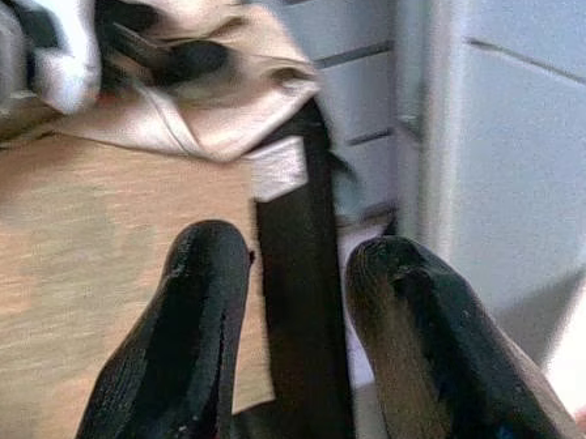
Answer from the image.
(1) nearer the camera? the surface at (96, 7) or the surface at (467, 156)
Solution: The surface at (96, 7)
(2) Depth-wise, which is further back, the surface at (42, 203) or the surface at (454, 200)?
Solution: The surface at (454, 200)
(3) Say the depth of the surface at (25, 154). Report lengths in millimetres.
Solution: Approximately 337 mm
(4) From the surface at (538, 305), how far is the surface at (42, 203) in millimetres?
Solution: Approximately 343 mm
(5) the depth at the surface at (538, 305) in millimetres?
Solution: Approximately 360 mm
(6) The surface at (80, 229) is how far from the camera in millimetres?
Solution: Approximately 378 mm
